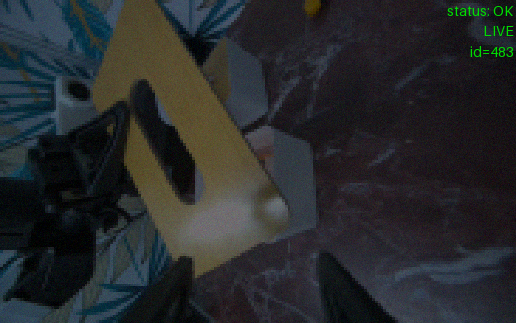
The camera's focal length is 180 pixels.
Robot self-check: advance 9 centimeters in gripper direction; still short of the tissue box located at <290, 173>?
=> yes
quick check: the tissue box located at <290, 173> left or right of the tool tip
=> right
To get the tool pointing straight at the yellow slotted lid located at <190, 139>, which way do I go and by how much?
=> left: 4.9 centimeters; up: 3.9 centimeters
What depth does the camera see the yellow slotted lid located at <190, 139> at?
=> ~13.7 centimeters
